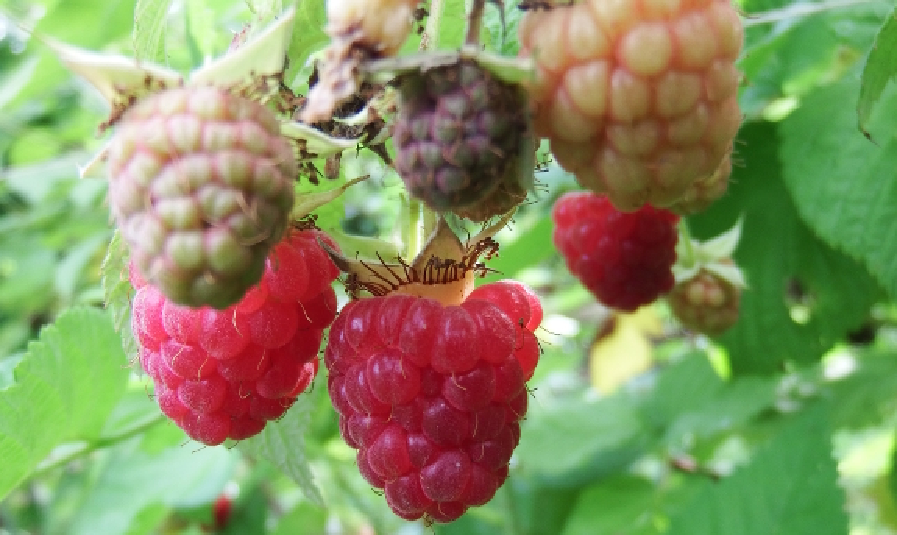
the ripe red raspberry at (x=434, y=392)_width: 1.7 centimeters.
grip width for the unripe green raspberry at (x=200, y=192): 1.3 centimeters.
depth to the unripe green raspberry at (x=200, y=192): 9.1 centimeters.
